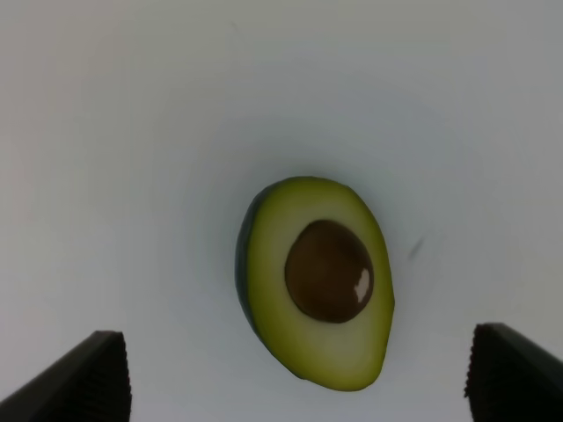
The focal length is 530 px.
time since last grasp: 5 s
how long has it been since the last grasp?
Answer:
it's been 5 seconds since the last grasp.
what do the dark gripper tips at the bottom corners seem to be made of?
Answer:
they look like they're made of black rubber or plastic.
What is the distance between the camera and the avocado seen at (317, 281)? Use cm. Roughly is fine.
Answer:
~20 centimetres
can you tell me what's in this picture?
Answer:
a halved avocado with its pit still in it sits on a plain pale grey surface, with two dark gripper fingers poking in at the bottom corners.
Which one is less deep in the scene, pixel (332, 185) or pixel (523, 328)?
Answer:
pixel (332, 185)
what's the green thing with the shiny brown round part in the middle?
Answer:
it's half an avocado, or a toy one, with the pit still in.
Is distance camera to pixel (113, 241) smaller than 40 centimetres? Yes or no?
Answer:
yes
